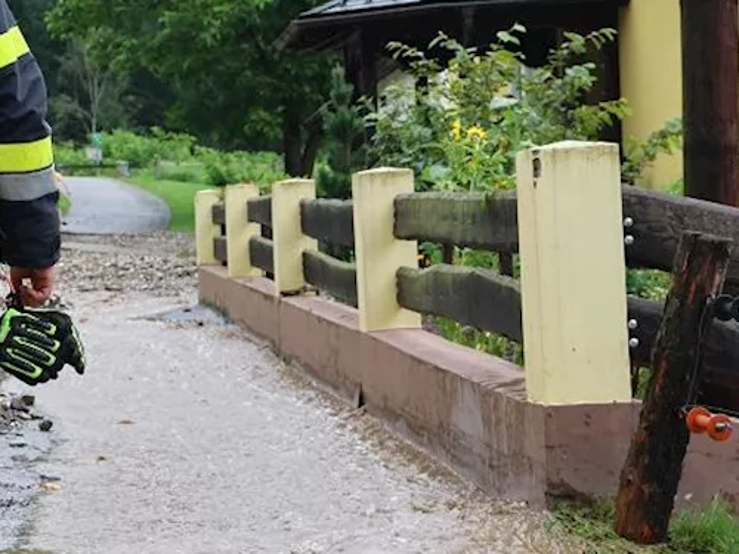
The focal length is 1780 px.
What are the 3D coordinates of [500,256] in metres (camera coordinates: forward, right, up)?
(7.92, 0.57, 0.09)

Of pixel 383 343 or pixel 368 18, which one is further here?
pixel 368 18

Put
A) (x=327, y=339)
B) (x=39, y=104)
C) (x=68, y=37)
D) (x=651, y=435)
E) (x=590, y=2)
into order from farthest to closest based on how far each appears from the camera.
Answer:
(x=68, y=37)
(x=590, y=2)
(x=327, y=339)
(x=651, y=435)
(x=39, y=104)

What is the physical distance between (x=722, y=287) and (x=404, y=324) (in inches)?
132

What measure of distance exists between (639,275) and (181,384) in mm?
3440

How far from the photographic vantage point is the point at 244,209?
14541 mm

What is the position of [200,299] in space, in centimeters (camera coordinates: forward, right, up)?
(1719, -163, -21)

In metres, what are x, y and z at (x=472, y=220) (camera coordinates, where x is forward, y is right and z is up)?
(6.75, 0.38, 0.21)

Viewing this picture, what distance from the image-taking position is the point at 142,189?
160 ft

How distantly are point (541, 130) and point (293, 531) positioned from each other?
17.4 ft

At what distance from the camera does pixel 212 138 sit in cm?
3438

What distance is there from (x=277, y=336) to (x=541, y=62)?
24.9 feet

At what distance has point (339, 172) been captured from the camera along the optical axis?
1865 cm

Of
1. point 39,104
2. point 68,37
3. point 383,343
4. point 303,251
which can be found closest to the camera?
point 39,104

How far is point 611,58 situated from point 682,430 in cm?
1322

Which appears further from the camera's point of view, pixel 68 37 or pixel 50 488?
pixel 68 37

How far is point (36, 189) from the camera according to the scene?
13.0 feet

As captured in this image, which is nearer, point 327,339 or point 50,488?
point 50,488

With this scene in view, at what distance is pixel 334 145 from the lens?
19101 mm

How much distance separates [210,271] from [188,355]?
4.55 metres

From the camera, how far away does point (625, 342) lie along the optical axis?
5.78 meters

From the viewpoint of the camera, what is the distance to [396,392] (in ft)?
25.7

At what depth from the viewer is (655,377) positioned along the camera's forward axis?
5331 millimetres
